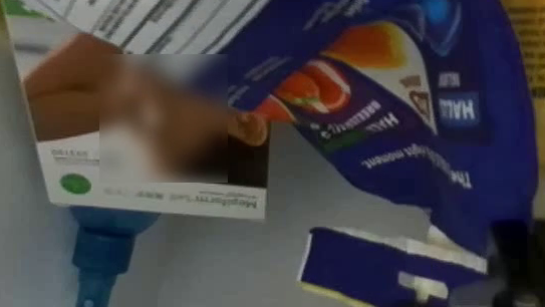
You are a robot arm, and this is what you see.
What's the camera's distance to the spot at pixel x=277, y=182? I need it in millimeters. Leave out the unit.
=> 403
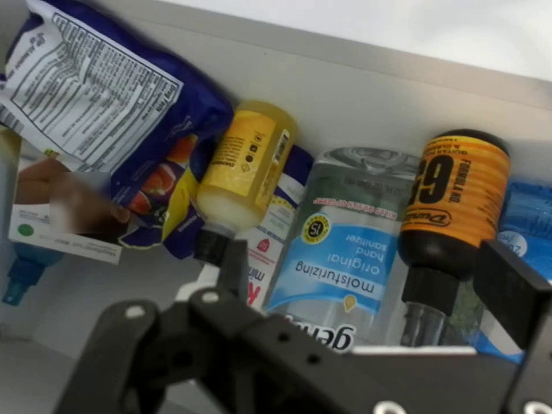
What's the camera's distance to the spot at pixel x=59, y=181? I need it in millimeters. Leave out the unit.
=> 365
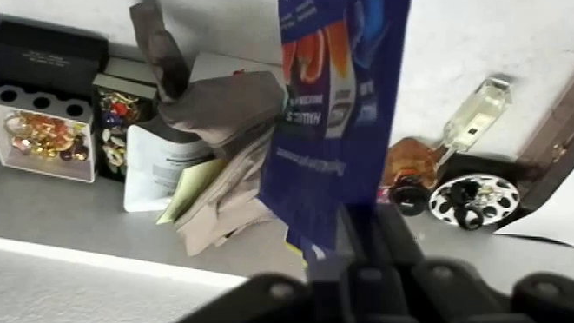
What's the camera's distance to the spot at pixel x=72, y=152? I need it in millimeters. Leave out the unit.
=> 698
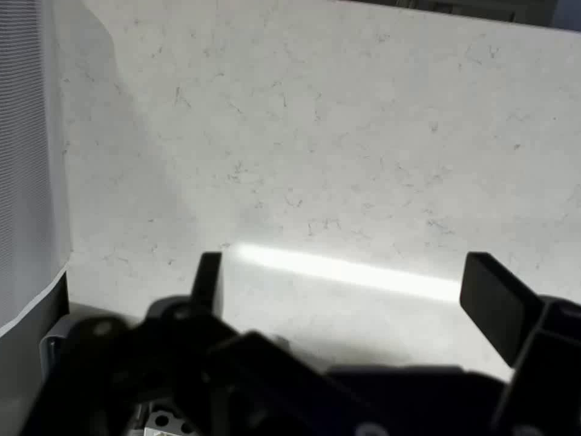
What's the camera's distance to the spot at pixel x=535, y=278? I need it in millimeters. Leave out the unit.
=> 480
